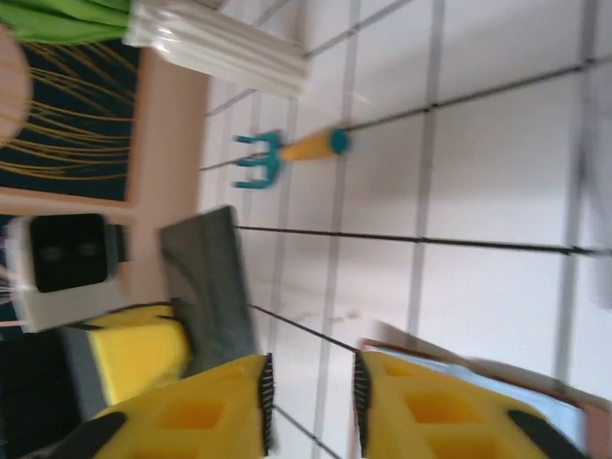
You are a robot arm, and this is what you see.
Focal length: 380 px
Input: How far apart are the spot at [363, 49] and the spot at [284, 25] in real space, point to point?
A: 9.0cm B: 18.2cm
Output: B
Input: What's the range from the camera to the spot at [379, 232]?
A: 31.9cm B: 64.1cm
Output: A
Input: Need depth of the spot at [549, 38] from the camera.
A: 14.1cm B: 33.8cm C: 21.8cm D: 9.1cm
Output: C
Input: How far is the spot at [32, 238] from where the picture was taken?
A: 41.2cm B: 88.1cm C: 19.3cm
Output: C
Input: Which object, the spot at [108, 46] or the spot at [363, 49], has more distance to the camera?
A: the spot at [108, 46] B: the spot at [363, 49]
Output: A
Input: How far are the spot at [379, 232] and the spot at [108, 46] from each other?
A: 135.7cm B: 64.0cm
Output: B
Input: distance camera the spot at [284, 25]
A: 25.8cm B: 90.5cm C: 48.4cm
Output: C
